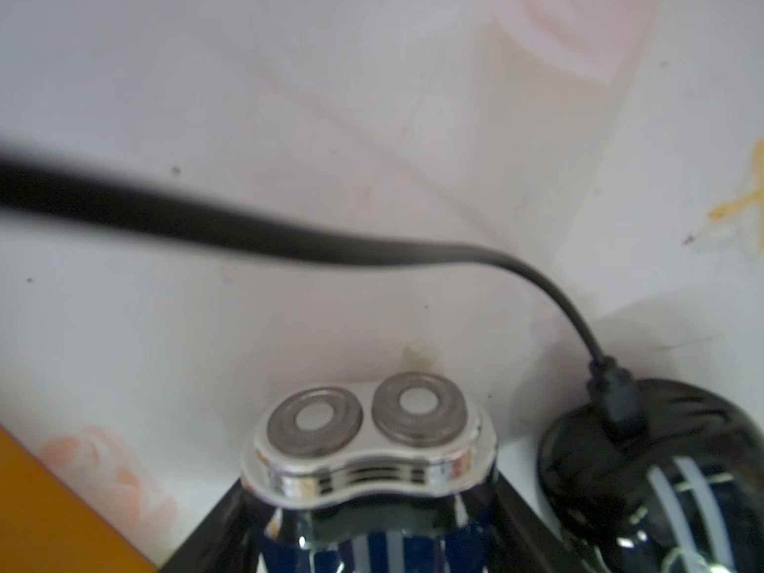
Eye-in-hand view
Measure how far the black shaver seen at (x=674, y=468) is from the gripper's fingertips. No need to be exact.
7 centimetres
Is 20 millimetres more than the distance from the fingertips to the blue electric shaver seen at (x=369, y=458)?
no
